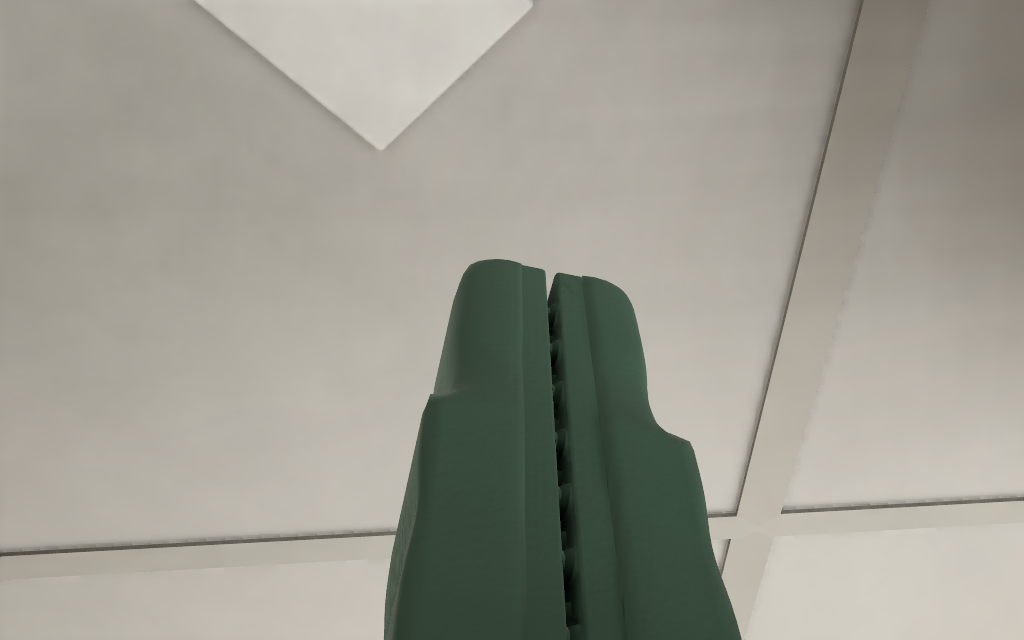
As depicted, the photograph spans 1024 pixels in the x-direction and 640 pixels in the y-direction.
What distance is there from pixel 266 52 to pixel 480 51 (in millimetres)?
46

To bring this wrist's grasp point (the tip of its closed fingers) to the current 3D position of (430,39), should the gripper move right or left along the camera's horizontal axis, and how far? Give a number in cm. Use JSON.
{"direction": "left", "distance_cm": 2.0}

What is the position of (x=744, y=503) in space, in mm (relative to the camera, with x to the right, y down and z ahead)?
(77, 61, 317)

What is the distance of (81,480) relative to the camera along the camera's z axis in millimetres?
290

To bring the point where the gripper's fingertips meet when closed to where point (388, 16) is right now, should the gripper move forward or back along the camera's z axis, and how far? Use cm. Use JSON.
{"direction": "forward", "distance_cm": 5.8}

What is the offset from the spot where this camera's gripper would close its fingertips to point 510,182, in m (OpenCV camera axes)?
(-0.003, -0.027, 0.089)

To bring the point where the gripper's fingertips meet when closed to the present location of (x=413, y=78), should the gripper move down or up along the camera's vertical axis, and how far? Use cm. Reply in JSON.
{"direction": "up", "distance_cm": 4.6}

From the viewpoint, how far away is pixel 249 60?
0.691 ft

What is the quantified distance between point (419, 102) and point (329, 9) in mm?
28

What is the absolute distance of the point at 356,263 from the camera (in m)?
0.247

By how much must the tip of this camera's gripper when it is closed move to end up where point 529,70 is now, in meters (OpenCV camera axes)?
(0.001, -0.049, 0.071)

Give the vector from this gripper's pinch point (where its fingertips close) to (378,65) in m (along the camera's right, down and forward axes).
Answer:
(-0.032, -0.049, 0.064)

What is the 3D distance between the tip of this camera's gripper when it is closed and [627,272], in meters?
0.113

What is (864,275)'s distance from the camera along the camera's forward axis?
262mm

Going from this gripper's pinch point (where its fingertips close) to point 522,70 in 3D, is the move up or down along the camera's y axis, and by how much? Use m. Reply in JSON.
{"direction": "up", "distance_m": 0.049}

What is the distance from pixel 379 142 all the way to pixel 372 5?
32 millimetres

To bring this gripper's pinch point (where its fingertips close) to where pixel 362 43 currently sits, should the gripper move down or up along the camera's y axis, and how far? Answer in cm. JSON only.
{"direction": "up", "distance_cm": 5.3}

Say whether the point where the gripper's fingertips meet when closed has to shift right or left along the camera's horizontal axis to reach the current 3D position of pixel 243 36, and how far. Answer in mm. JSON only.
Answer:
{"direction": "left", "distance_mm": 60}

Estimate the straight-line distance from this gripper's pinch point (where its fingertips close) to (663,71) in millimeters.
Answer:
94

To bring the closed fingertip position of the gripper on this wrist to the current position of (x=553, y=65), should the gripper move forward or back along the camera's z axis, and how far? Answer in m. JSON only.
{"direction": "forward", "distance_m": 0.071}
